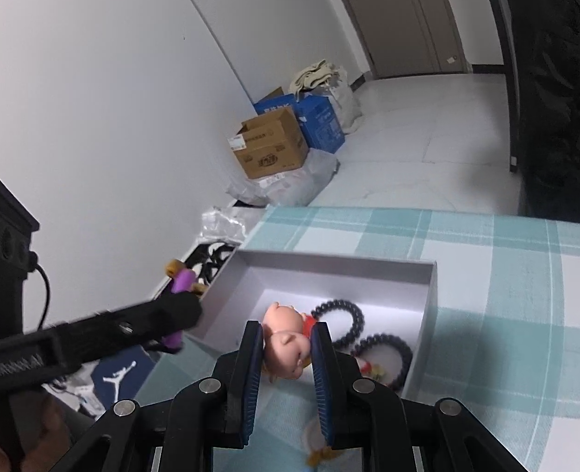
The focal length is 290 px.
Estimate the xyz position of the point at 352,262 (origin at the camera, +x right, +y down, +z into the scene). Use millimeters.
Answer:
(46, 19, 208)

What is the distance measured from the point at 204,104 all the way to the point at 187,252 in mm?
648

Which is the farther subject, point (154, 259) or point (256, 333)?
point (154, 259)

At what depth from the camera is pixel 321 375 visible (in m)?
0.08

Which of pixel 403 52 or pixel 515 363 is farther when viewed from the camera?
pixel 403 52

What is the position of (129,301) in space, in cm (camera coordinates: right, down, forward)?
(-61.9, 24.4, 95.7)

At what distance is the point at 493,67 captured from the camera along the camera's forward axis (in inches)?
58.97

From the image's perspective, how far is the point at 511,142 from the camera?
0.73 meters

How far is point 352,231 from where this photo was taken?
0.32m

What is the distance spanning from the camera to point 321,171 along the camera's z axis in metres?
1.18

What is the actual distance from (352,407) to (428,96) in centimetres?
198.2

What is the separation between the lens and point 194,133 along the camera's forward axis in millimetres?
1100

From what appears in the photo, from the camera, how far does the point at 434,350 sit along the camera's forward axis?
183 millimetres

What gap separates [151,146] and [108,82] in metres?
0.32

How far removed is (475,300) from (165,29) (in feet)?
4.38

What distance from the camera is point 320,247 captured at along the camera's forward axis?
0.32m

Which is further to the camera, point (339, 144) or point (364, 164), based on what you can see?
point (339, 144)
